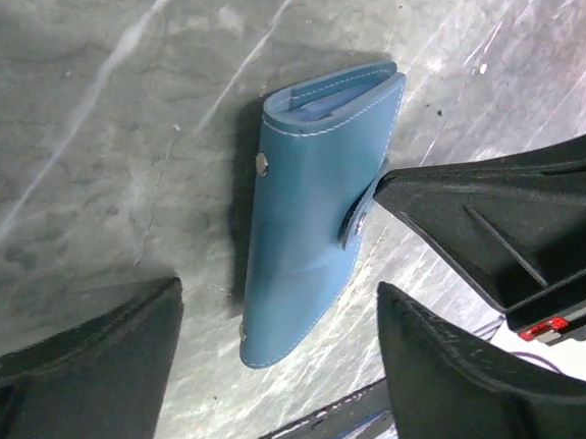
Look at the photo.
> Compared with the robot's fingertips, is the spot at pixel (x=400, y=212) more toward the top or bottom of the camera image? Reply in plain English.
The spot at pixel (x=400, y=212) is closer to the top edge than the robot's fingertips.
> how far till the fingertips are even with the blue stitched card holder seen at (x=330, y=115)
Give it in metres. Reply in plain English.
Roughly 0.033m.
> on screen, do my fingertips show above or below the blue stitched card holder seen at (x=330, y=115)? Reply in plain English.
In the shot, the fingertips are below the blue stitched card holder seen at (x=330, y=115).
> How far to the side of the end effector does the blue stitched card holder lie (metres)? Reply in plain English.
Roughly 0.017m to the right.
